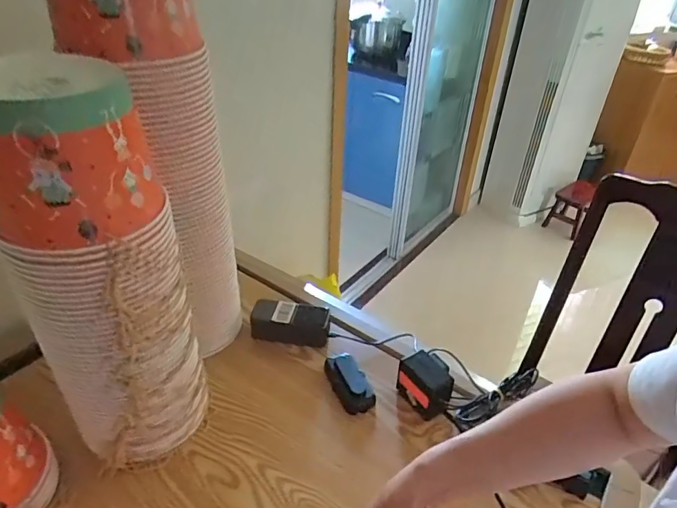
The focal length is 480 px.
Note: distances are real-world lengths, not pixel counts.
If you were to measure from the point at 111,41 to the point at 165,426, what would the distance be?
44.7 centimetres

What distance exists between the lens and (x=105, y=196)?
0.455 m

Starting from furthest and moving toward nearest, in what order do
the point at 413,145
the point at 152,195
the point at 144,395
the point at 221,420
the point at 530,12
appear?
the point at 413,145 > the point at 530,12 > the point at 221,420 > the point at 144,395 > the point at 152,195

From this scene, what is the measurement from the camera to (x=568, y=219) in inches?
101.45

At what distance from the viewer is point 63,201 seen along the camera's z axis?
44.0cm

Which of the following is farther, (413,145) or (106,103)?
(413,145)

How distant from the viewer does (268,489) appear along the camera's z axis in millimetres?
624

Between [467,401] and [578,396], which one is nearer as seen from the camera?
[578,396]

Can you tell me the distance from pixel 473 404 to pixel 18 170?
0.627 meters

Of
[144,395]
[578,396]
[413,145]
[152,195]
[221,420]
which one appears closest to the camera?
[578,396]

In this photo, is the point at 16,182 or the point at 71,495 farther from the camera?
the point at 71,495

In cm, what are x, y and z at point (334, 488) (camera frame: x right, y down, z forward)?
(-0.4, 30.6, 62.2)

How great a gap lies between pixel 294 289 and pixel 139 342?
446mm

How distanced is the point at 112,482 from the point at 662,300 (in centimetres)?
109.5

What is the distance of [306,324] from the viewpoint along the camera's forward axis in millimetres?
807

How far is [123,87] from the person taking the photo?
465 mm

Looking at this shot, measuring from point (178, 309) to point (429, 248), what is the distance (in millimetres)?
2264

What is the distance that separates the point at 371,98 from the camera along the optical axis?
2317 mm

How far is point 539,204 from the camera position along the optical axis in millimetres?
2603

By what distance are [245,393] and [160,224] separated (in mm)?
329

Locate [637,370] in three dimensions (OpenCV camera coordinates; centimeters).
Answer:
(25.6, 10.0, 38.7)

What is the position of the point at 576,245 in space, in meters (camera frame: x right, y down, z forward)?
(0.572, -0.019, 1.108)

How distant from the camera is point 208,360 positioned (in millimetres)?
783
